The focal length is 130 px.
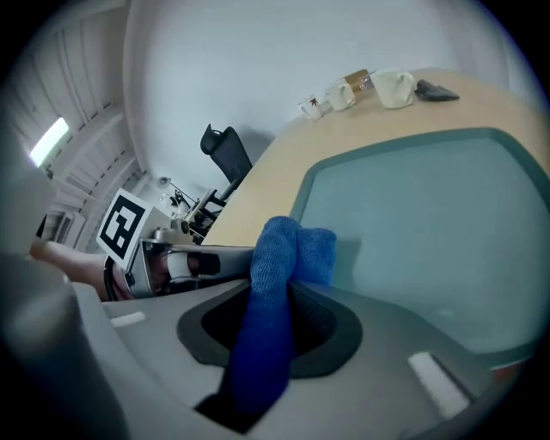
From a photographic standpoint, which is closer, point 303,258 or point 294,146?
point 303,258

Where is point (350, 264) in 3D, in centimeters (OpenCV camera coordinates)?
(7.2, 4.6, 10.8)

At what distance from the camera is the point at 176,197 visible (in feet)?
7.042

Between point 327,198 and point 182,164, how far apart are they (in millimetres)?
2445

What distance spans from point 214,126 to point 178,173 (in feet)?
5.571

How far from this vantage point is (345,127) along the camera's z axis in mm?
271

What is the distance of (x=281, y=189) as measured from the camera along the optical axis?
0.934 ft

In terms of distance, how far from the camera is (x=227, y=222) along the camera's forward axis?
0.381 metres

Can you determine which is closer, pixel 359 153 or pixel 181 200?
pixel 359 153

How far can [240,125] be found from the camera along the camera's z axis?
3.185ft

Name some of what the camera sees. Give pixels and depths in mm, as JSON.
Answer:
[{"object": "cloth", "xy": [287, 249], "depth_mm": 116}]

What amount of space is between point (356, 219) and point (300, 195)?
9.6 centimetres

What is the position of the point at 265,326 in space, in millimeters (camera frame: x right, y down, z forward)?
(-6, 81, 78)

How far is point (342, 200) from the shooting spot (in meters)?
0.157

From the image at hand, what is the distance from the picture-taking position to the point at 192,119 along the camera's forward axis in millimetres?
1022

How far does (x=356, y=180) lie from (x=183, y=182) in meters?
3.162

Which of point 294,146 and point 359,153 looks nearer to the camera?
point 359,153

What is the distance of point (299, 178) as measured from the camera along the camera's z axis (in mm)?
263
